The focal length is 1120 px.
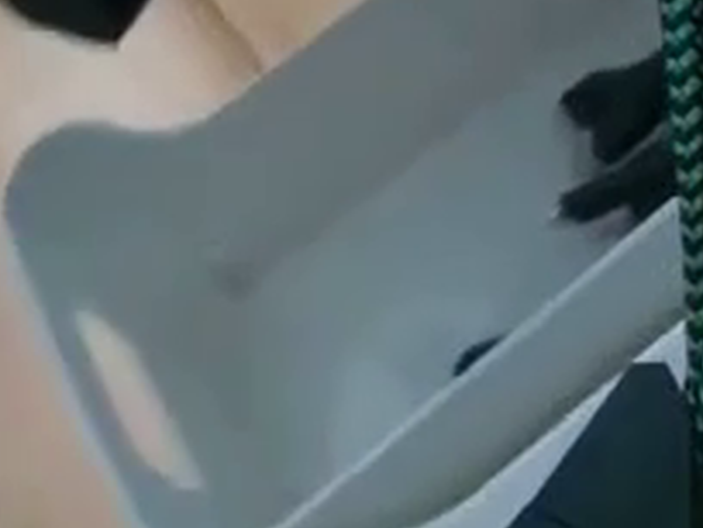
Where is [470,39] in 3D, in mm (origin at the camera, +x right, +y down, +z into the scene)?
(34, -64, 316)

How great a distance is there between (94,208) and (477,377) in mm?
135

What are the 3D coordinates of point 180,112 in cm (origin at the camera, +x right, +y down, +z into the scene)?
(-5.6, -5.3, 40.9)

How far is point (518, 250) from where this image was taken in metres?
0.30

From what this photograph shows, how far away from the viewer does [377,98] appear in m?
0.32

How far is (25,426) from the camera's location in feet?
1.18

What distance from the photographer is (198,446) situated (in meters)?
0.26

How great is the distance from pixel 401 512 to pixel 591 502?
0.13 m

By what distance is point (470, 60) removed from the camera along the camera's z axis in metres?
0.32

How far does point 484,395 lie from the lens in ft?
0.64

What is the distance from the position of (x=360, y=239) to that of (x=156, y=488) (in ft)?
0.40

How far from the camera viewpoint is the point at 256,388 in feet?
1.02

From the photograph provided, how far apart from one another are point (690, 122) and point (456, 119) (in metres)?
0.24

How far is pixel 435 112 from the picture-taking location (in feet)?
1.07

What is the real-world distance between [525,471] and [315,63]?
0.14 metres

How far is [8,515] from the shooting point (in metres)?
0.34

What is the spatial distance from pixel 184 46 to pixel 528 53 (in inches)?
6.02

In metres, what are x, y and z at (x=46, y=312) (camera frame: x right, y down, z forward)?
(-0.062, 0.010, 0.257)
